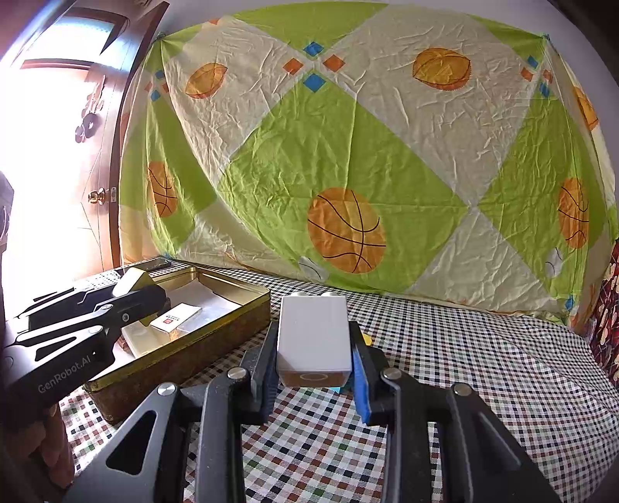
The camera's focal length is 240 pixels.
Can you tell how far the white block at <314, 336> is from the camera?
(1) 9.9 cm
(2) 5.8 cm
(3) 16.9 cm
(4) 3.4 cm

1

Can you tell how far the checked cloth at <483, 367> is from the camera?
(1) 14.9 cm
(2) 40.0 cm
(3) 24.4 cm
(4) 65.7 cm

3

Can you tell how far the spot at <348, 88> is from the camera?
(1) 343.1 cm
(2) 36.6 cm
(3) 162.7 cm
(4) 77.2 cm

2

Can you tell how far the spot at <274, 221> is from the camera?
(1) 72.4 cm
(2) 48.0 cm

2

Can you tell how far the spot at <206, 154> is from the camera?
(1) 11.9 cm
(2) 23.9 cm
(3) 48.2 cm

3

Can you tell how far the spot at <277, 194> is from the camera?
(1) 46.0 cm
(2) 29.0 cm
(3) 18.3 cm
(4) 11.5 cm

1

